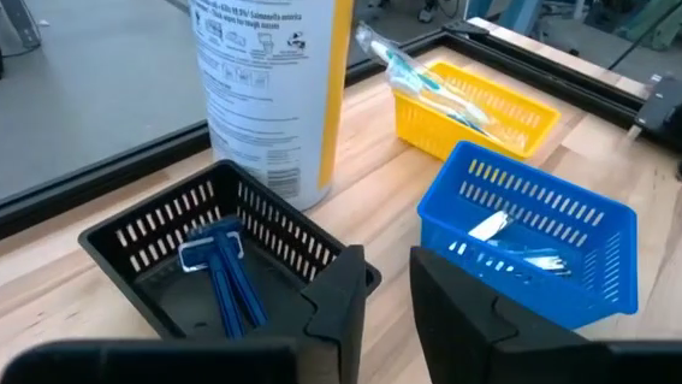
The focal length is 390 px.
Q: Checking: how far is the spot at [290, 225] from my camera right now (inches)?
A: 11
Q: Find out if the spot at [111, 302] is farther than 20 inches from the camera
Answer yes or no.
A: no
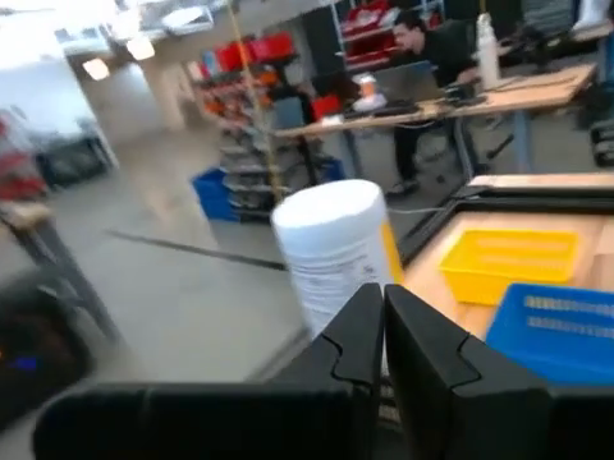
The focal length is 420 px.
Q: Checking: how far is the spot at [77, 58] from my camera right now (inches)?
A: 184
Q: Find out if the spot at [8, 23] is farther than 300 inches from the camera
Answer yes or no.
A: no
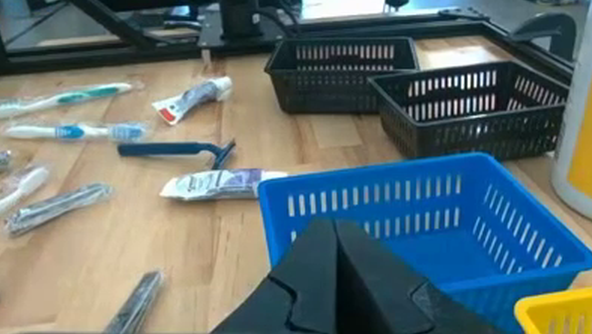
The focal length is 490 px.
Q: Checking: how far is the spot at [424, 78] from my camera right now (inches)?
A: 19
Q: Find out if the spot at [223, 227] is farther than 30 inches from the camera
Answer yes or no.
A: no
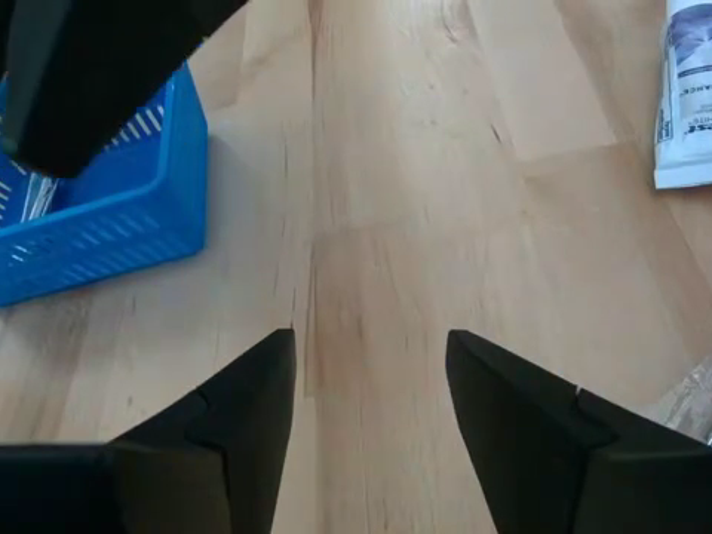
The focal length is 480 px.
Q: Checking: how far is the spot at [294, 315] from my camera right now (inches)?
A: 8
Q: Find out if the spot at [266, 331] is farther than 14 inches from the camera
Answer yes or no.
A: no
